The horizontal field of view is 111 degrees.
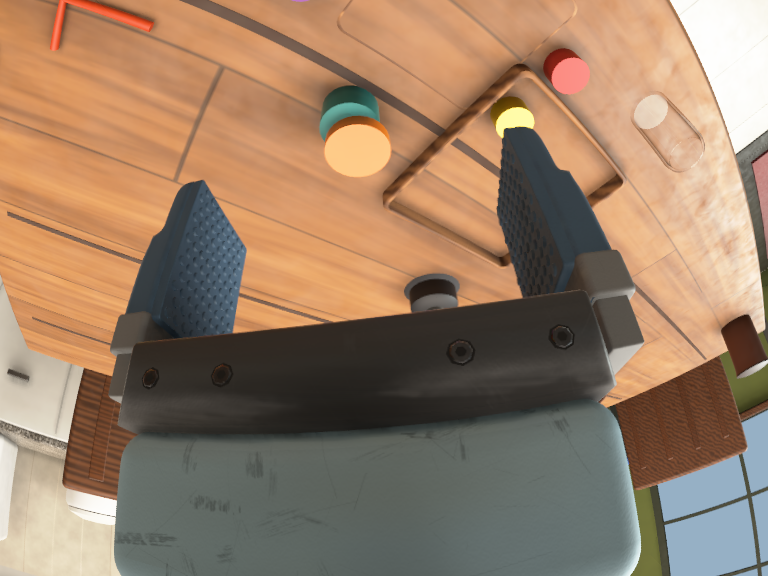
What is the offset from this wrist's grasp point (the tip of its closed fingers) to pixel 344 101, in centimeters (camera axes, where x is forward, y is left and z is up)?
(12.4, 1.9, 9.8)

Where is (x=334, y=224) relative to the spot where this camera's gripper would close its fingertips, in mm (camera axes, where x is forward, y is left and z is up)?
(264, 41, 32)

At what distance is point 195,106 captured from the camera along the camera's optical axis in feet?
0.867

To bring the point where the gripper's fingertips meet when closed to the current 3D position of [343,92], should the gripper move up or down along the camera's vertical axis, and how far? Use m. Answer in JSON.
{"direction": "up", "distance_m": 0.109}

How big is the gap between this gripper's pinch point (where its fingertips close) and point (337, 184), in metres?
0.232

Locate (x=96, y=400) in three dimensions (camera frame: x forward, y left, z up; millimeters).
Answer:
(1066, 987, -386)

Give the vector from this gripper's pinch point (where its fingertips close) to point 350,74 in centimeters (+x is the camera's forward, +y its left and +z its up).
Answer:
(13.0, 1.5, 12.3)

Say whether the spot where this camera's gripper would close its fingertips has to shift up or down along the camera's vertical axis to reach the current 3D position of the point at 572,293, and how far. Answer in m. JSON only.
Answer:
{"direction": "down", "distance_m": 0.033}

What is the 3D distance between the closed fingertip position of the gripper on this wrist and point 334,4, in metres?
0.178

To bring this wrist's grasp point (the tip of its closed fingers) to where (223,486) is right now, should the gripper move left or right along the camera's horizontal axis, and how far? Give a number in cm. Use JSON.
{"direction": "left", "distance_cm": 1.7}

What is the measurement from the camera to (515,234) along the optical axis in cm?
11.3

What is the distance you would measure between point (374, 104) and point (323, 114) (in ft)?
0.126

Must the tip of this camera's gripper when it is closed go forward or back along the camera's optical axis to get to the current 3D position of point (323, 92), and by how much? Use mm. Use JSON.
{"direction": "forward", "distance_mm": 142}

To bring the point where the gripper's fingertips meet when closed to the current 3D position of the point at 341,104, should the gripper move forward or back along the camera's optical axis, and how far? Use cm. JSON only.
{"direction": "forward", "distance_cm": 12.4}

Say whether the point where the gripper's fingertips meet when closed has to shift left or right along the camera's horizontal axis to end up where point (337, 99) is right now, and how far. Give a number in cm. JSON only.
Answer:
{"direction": "left", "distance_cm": 2.4}

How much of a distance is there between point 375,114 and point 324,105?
4.0 cm

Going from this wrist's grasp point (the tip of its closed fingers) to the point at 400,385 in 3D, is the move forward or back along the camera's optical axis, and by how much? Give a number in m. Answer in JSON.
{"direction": "back", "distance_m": 0.065}

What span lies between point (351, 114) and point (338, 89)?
0.028 meters

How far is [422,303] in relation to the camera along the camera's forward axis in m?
0.470

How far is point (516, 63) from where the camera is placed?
0.825 ft
